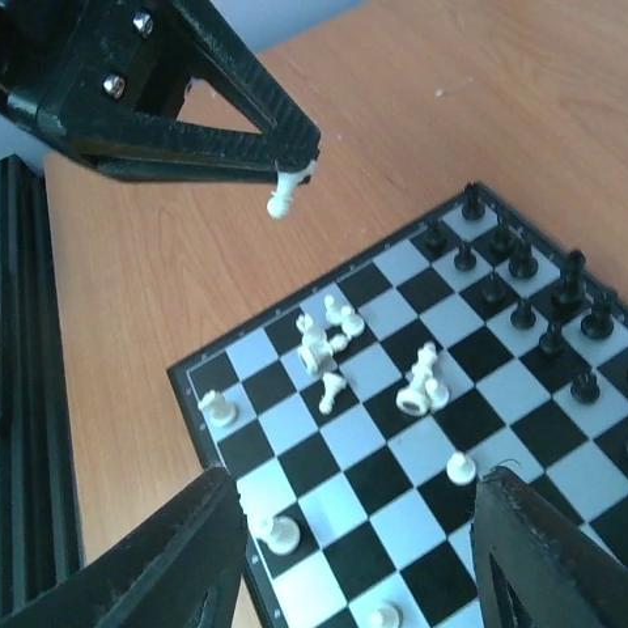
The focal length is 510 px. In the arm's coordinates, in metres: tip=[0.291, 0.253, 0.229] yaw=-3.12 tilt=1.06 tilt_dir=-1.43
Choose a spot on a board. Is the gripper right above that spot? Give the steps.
Board: at (357, 474)
Spot straight below the gripper: (442, 599)
Offset right in the picture ~ -0.045 m
Offset up in the picture ~ 0.066 m
Picture right, in the arm's axes = (cos(yaw), sin(yaw)) = (cos(-3.12), sin(-3.12)) = (-1.000, -0.022)
Picture up, in the arm's axes = (-sin(yaw), cos(yaw)) = (0.022, -1.000)
Move = offset right * picture right + offset up * picture up = -0.045 * (-1.000, -0.022) + 0.066 * (0.022, -1.000) = (0.046, -0.065) m
Target = tip + move = (0.291, 0.253) + (0.046, -0.065) = (0.337, 0.188) m
Distance to move = sqrt(0.046**2 + (-0.065)**2) = 0.080 m
Lined up (within 0.02 m)? 0.080 >= 0.02, so no
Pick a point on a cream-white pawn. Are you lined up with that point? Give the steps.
Cream-white pawn: at (217, 411)
Spot straight below the gripper: (442, 599)
Offset right in the picture ~ -0.134 m
Offset up in the picture ~ 0.107 m
Picture right, in the arm's axes = (cos(yaw), sin(yaw)) = (cos(-3.12), sin(-3.12)) = (-1.000, -0.022)
Picture up, in the arm's axes = (-sin(yaw), cos(yaw)) = (0.022, -1.000)
Move = offset right * picture right + offset up * picture up = -0.134 * (-1.000, -0.022) + 0.107 * (0.022, -1.000) = (0.136, -0.104) m
Target = tip + move = (0.291, 0.253) + (0.136, -0.104) = (0.427, 0.149) m
Distance to move = sqrt(0.136**2 + (-0.104)**2) = 0.171 m
Lined up (within 0.02 m)? 0.171 >= 0.02, so no
